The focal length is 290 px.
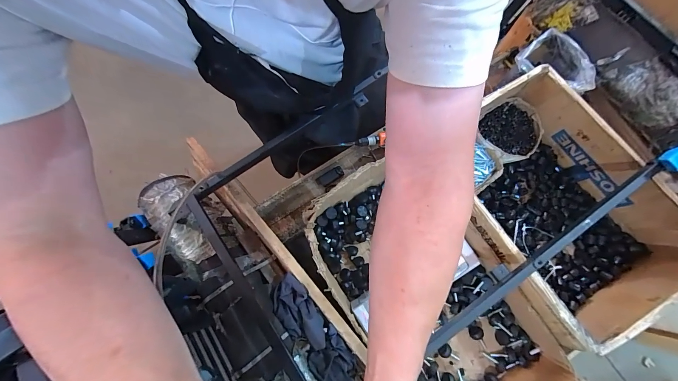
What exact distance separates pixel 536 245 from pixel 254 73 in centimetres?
75.2

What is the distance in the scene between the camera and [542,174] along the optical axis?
0.754 metres

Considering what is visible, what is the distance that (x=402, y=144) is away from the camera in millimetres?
269

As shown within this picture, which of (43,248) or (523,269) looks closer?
(43,248)

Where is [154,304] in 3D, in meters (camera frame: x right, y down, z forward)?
(-0.169, 0.105, 0.266)

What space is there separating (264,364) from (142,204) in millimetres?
402

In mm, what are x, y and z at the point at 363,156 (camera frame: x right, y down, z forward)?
(69, -97, 833)

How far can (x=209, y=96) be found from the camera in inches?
62.48

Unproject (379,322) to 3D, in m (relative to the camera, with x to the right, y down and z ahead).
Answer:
(0.044, 0.143, 0.313)

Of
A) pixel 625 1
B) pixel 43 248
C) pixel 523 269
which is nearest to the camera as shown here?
pixel 43 248

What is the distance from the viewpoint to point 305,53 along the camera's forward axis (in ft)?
1.245

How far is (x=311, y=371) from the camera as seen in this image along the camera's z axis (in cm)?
52.8

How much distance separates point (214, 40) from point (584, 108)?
751mm

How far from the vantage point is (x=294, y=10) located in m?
0.280

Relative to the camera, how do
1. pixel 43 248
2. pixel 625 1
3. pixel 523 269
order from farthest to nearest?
pixel 625 1 → pixel 523 269 → pixel 43 248

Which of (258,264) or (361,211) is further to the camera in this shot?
(361,211)

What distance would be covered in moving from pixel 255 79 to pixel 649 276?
851 mm

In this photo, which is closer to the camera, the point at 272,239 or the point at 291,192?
the point at 272,239

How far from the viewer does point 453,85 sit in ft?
0.758

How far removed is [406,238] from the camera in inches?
11.44

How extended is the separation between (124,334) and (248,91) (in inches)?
12.87

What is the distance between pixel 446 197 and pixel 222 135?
4.808ft

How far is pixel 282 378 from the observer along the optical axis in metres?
0.508
